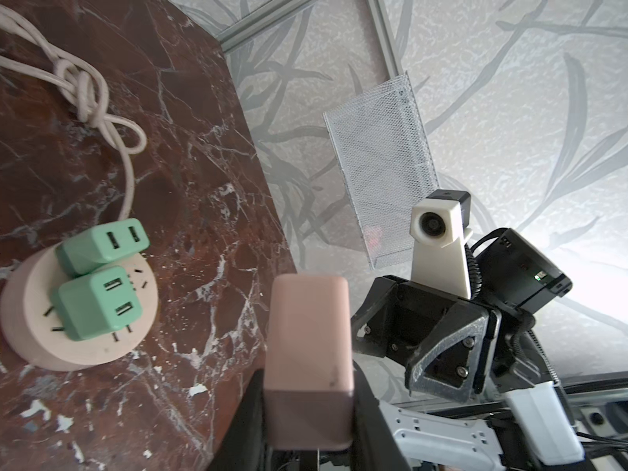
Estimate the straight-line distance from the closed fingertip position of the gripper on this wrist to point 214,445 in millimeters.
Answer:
315

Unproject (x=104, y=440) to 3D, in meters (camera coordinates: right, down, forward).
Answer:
(-0.175, 0.161, 0.222)

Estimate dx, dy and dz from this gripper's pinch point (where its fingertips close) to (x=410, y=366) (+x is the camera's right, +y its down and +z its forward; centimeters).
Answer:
(5.9, 2.4, 6.6)

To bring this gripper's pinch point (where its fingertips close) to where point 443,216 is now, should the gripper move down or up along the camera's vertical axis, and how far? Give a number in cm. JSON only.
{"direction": "up", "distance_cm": 6.4}

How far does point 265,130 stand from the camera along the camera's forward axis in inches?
27.67

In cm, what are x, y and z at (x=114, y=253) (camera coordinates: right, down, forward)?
(-14.8, 1.3, 19.8)

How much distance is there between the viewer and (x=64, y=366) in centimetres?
19.8

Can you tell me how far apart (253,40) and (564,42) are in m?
0.676

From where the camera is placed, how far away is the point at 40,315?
18.5 cm

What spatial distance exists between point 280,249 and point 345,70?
433 mm

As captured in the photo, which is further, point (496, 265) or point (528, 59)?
point (528, 59)

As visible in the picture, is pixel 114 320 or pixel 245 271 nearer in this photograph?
pixel 114 320

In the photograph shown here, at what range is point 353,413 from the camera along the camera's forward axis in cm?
7.7

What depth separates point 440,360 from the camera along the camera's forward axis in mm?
198

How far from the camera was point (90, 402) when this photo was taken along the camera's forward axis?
0.220 m

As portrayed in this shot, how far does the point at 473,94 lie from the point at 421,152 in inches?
6.52

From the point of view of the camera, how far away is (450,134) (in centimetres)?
60.5

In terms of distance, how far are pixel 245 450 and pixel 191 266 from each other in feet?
1.098

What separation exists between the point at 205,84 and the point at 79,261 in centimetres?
44.1

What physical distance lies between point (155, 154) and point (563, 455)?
0.647 metres

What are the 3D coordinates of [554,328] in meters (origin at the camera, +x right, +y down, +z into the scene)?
(0.580, 0.209, 0.636)

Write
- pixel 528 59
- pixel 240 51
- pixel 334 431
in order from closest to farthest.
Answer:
pixel 334 431 < pixel 528 59 < pixel 240 51

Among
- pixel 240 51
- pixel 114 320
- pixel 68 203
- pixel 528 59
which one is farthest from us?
pixel 240 51

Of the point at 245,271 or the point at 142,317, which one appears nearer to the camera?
the point at 142,317

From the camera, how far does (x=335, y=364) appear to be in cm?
7.6

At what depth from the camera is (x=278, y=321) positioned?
0.081 meters

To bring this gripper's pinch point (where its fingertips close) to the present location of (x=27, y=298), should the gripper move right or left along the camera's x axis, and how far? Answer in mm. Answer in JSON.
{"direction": "left", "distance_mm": 196}
